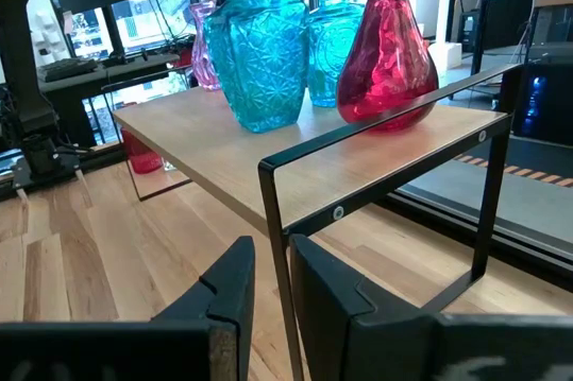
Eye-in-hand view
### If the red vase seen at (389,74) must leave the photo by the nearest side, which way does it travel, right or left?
right

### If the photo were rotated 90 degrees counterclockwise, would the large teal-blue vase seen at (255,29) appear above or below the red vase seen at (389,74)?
below

